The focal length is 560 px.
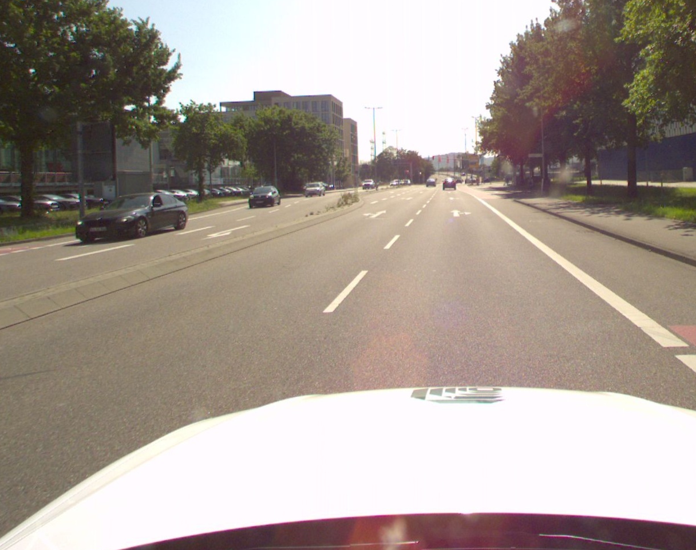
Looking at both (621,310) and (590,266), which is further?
(590,266)

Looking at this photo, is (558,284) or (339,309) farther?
(558,284)

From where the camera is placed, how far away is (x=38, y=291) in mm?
9265

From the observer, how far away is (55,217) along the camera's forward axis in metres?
33.4

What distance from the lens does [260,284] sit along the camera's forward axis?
8.87m

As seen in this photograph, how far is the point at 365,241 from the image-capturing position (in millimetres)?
14164

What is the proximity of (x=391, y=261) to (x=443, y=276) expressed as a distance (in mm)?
1982

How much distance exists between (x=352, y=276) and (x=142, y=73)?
27282 mm

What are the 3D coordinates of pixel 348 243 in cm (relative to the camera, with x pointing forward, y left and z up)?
(1374, -10, 77)

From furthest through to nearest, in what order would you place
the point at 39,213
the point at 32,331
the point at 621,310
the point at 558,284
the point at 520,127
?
the point at 520,127, the point at 39,213, the point at 558,284, the point at 32,331, the point at 621,310

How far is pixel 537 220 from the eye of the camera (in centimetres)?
1872

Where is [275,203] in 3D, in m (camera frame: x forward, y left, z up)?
(39.88, 4.75, 4.97)

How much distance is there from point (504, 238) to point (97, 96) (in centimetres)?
2337

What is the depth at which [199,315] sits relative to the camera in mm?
7010

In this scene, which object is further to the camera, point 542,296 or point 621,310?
point 542,296

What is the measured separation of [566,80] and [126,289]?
26.9 metres

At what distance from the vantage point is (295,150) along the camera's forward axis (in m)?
68.3

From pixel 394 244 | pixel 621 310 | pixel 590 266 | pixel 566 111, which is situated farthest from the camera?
pixel 566 111

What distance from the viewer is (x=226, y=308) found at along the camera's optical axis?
7329 millimetres

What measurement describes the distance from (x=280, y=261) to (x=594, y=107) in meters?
26.8

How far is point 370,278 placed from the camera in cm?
891

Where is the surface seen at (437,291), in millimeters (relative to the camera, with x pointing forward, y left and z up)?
(7732, -1272, -230)

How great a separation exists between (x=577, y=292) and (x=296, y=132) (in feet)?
210
